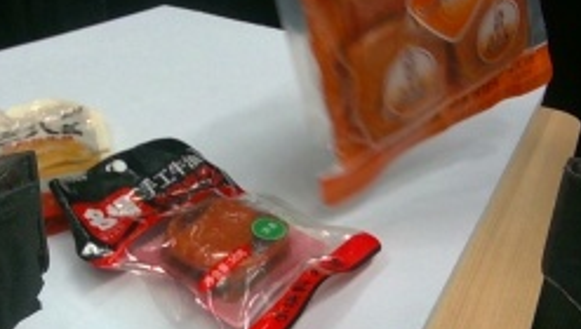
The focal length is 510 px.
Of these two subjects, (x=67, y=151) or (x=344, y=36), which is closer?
(x=344, y=36)

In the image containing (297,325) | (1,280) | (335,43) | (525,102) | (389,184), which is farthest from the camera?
(525,102)

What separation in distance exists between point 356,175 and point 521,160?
0.588 feet

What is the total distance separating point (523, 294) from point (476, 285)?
0.080ft

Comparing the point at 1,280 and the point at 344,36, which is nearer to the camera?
the point at 1,280

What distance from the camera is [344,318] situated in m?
0.238

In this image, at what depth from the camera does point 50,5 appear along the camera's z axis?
93.32 inches

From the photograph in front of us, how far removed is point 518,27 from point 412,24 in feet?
0.287

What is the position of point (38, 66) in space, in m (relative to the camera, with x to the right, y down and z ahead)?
(-0.254, -0.098, 0.492)

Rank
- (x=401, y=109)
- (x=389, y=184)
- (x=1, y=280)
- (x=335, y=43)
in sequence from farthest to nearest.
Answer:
(x=389, y=184), (x=401, y=109), (x=335, y=43), (x=1, y=280)

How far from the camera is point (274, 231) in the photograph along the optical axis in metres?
0.252

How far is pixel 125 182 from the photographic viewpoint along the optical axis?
0.953 ft

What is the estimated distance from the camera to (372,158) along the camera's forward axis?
0.313 meters

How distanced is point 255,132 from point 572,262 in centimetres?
31.7

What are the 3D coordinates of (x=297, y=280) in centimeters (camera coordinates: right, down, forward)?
(0.3, 5.3, 23.4)

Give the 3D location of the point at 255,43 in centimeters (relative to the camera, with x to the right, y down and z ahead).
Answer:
(-4.2, -14.1, 59.0)

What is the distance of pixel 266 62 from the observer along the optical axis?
539 millimetres

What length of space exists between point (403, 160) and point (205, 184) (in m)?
0.149

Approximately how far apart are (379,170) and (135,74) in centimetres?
27.8

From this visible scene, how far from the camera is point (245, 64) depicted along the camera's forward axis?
531 mm

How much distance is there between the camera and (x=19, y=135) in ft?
1.098

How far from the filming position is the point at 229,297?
0.737 ft
